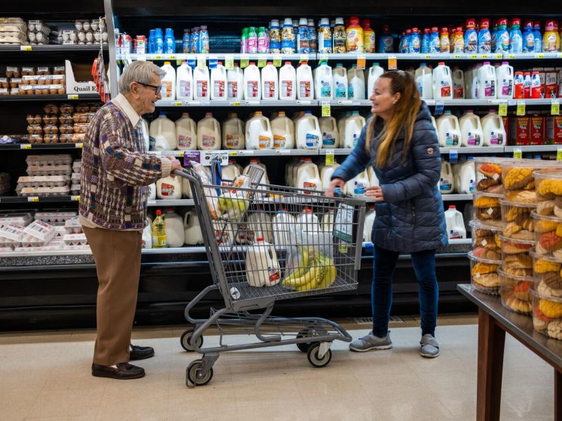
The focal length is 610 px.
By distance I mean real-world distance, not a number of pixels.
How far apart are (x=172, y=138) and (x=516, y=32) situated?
261cm

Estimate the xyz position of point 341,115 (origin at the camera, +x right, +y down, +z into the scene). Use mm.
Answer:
(448, -705, 4550)

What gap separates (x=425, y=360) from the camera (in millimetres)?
3472

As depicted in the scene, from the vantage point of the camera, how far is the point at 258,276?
3.11 m

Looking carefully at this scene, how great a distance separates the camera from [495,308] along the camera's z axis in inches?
78.4

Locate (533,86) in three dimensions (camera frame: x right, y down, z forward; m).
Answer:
(1.88, -0.92, 4.57)

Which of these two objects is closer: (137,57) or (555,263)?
(555,263)

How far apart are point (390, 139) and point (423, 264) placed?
73cm

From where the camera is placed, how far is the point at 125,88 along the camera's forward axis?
3.04m

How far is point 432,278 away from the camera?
11.3ft

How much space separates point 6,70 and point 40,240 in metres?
1.29

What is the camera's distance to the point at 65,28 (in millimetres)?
4435

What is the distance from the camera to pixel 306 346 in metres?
3.55

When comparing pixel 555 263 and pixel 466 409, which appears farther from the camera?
pixel 466 409

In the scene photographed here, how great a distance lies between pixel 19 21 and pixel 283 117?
191cm

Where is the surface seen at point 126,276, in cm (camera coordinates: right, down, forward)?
(-80, 34, 314)

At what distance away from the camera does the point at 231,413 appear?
2824 millimetres

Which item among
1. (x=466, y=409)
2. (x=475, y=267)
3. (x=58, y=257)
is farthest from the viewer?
(x=58, y=257)

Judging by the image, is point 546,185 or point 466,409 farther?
point 466,409

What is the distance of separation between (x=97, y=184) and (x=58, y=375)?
1.10 m

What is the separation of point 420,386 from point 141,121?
7.38 ft

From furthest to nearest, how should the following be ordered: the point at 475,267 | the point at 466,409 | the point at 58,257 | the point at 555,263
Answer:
1. the point at 58,257
2. the point at 466,409
3. the point at 475,267
4. the point at 555,263

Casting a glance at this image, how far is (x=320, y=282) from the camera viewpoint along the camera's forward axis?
315 centimetres
